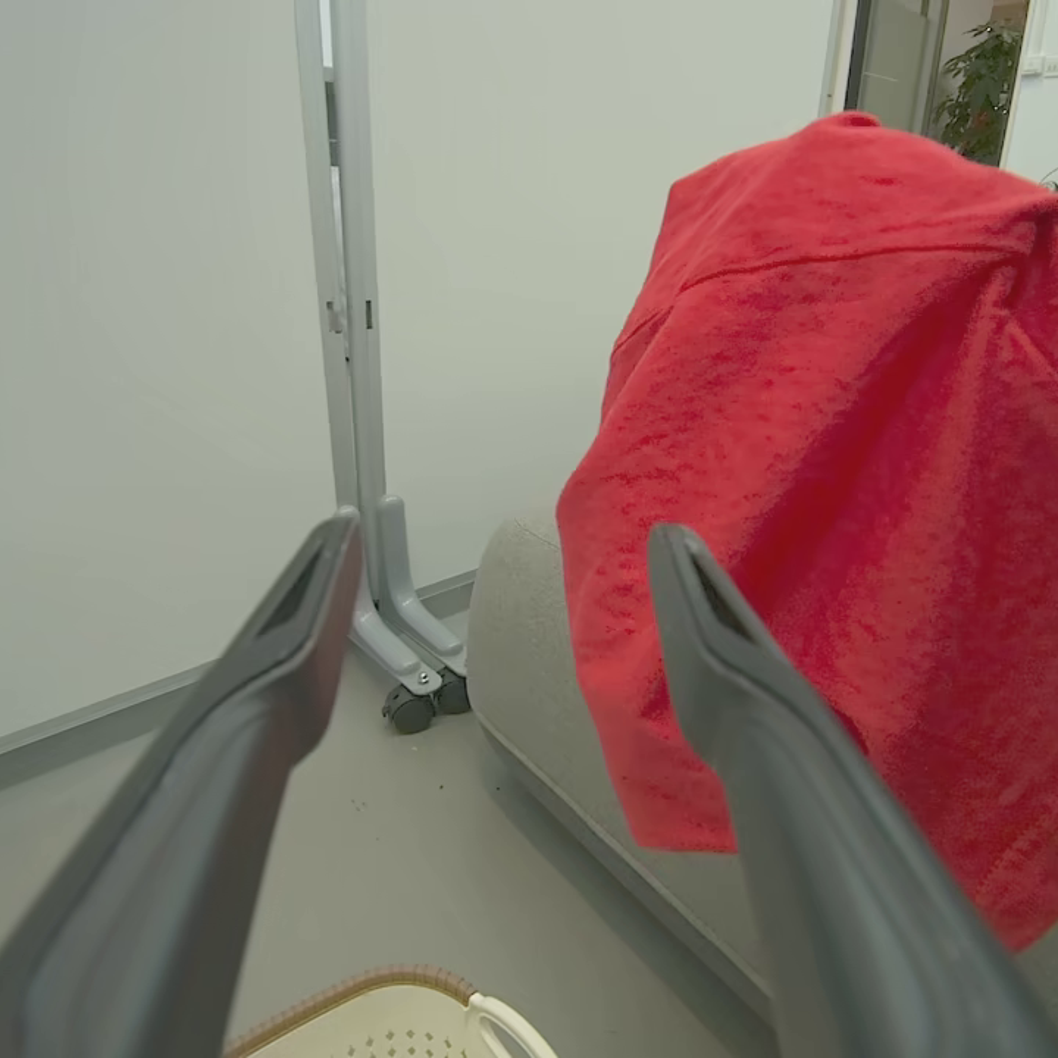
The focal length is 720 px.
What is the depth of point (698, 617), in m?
0.087
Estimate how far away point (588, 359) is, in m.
1.130
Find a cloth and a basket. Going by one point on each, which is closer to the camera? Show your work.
Cloth: at (1046, 651), depth ≈ 16.1 cm
Basket: at (406, 1011), depth ≈ 45.9 cm
Depths: 16.1 < 45.9
Closer to the camera: cloth
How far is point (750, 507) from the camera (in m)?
0.178
